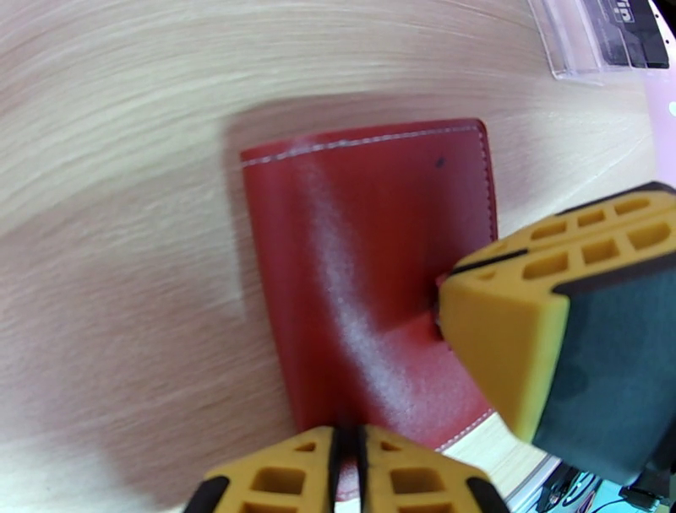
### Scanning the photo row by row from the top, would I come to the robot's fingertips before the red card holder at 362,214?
nope

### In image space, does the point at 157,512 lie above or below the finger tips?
below

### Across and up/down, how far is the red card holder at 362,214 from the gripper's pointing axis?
right: 0.3 centimeters; up: 5.6 centimeters

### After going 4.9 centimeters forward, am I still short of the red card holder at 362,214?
nope

